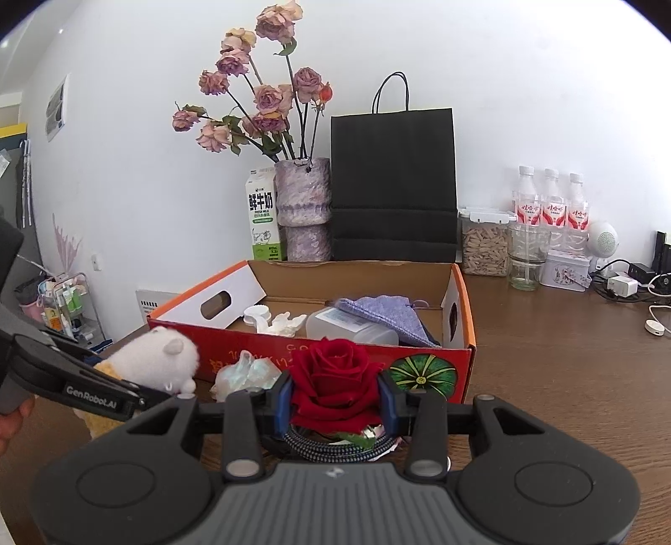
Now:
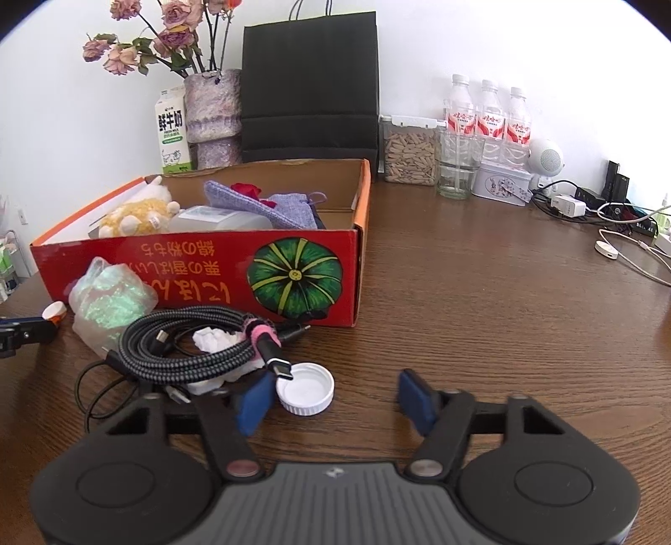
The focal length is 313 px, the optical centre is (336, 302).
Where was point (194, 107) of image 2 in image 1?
[286, 192]
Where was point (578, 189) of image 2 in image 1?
[630, 266]
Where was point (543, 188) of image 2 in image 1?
[600, 270]
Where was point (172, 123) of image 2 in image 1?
[263, 204]
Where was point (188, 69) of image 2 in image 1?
[278, 154]
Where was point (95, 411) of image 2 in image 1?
hidden
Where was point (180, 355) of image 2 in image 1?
[323, 438]
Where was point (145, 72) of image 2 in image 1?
[237, 152]
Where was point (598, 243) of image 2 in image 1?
[647, 322]
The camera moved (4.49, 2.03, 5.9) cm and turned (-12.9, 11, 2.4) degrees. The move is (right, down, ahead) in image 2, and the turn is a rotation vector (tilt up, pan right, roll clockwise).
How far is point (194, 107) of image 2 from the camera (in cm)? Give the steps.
Same point in image 1: (286, 192)
Lens distortion: too large to triangulate
Estimated depth ≈ 47.0 cm
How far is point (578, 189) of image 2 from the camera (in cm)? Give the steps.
Same point in image 1: (630, 266)
Lens distortion: too large to triangulate
Estimated depth ≈ 50.2 cm
